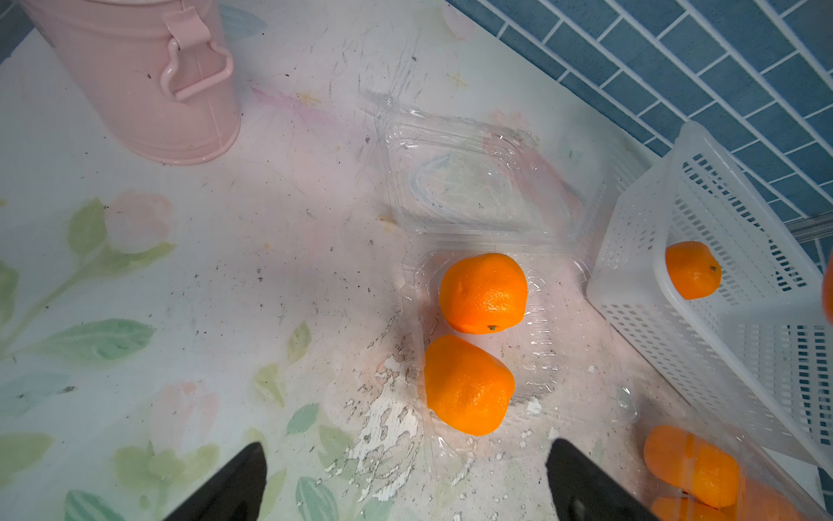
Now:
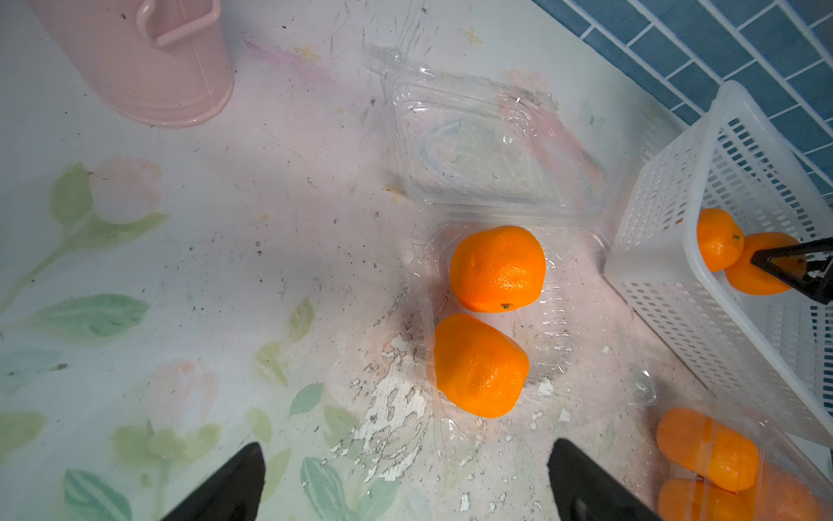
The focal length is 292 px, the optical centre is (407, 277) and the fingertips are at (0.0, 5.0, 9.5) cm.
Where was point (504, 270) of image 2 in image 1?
[488, 294]
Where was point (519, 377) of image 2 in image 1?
[505, 395]
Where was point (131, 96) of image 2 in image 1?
[147, 139]
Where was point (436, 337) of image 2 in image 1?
[426, 358]
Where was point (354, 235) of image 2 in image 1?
[349, 262]
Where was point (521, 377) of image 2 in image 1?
[507, 395]
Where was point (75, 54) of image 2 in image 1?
[98, 101]
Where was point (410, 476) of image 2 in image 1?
[403, 496]
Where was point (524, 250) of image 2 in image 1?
[507, 276]
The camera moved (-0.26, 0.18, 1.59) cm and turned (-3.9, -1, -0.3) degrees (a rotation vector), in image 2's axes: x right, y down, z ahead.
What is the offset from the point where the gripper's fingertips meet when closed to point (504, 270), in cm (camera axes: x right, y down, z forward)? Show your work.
Same point in image 1: (488, 294)
Lens distortion: small, but non-square pixels can throw off triangulation
Depth by eye ~ 21.9 cm
Right of the camera = (x - centre x) * depth / focal length = (504 - 407) * 21.9 / 292 = 7.3 cm
Down from the camera = (y - centre y) * depth / focal length = (270 - 277) * 21.9 / 292 = -0.5 cm
Offset = (right, down, depth) - fingertips = (7.3, -0.5, 21.9) - (0.0, 5.0, 9.5) = (7.3, -5.5, 12.4) cm
Would the fingertips close on that exact spot? no
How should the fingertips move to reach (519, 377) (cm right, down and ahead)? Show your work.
Same point in image 1: (505, 395)
Lens distortion: small, but non-square pixels can throw off triangulation
Depth by eye ~ 19.8 cm
Right of the camera ~ 7.7 cm
Down from the camera ~ 6.3 cm
Offset = (right, down, depth) - fingertips = (7.7, 6.3, 19.8) - (0.0, 5.0, 9.5) = (7.7, 1.3, 10.3) cm
Would the fingertips close on that exact spot? no
